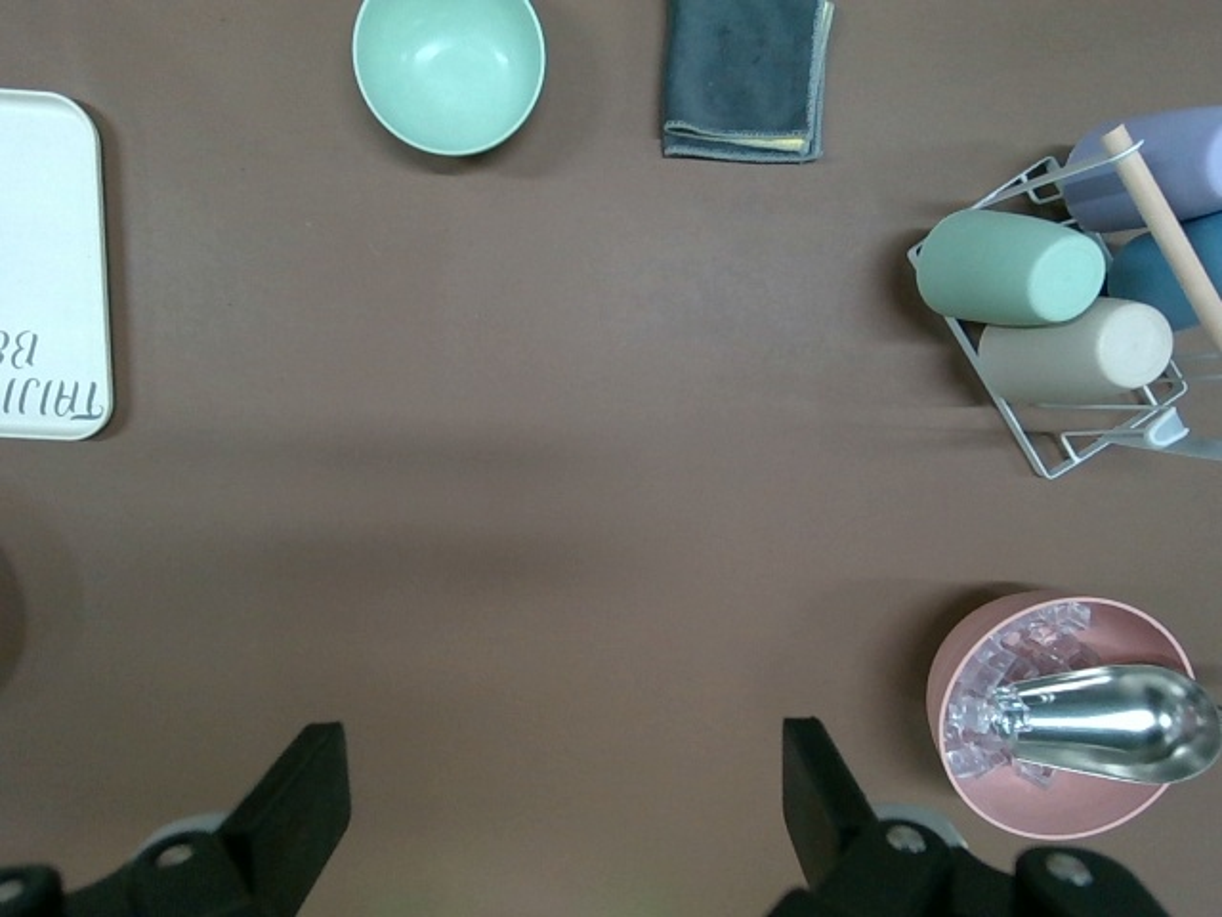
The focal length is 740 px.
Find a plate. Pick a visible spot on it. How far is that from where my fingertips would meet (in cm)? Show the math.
Where the fingertips would meet: pixel (566, 730), depth: about 16.4 cm
Plate: pixel (58, 392), depth: about 59.5 cm
Forward = object depth - fingertip depth = 59.5 - 16.4 = 43.1 cm
Right of the fingertips: about -44.2 cm
Down from the fingertips: about -11.6 cm
Distance = sqrt(forward^2 + right^2 + down^2) = sqrt(43.1^2 + (-44.2)^2 + (-11.6)^2) = 62.8 cm
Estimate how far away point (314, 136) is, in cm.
57.1
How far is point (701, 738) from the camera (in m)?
0.649
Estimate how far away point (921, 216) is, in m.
0.585
